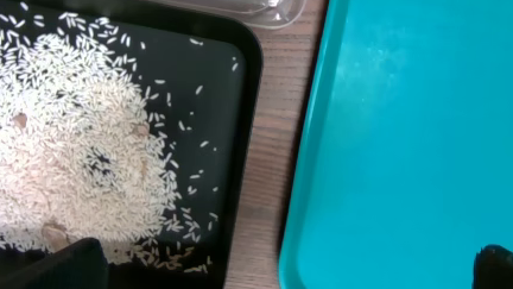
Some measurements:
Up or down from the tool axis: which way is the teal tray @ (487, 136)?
down
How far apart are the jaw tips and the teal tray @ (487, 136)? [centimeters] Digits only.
25.6
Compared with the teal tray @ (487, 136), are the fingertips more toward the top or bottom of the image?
bottom
